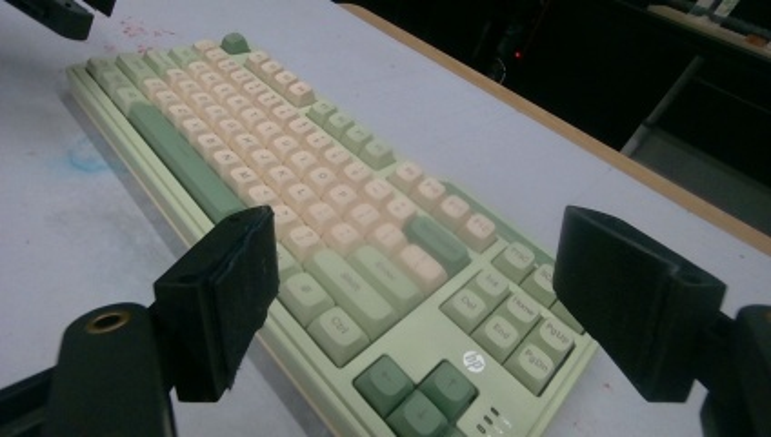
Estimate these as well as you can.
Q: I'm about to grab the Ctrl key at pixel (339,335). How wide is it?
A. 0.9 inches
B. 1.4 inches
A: A. 0.9 inches
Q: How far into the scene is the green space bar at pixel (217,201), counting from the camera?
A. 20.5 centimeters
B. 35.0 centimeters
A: A. 20.5 centimeters
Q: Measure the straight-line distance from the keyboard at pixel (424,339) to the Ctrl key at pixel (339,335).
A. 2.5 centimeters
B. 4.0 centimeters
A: B. 4.0 centimeters
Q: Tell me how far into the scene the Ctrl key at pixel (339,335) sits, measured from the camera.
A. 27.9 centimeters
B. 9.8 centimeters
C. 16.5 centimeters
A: C. 16.5 centimeters
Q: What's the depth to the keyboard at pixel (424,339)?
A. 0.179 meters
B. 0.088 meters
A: A. 0.179 meters
